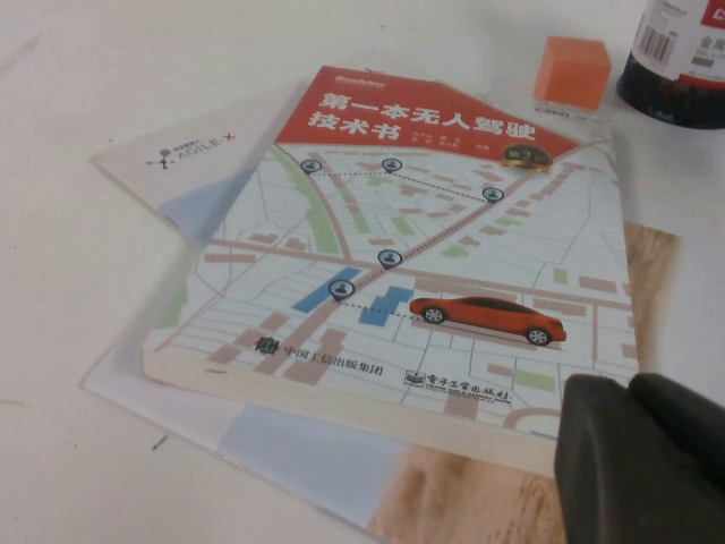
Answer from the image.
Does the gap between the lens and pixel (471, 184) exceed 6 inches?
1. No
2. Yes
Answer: 2.
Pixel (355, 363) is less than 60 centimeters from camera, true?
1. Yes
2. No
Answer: 1.
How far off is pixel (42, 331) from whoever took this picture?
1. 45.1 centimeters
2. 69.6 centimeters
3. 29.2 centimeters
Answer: 3.
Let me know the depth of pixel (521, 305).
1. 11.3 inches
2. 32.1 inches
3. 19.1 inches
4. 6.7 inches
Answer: 1.
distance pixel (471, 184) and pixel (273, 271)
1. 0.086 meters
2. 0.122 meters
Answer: 2.
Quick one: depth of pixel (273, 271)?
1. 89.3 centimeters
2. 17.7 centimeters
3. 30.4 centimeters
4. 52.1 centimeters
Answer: 3.
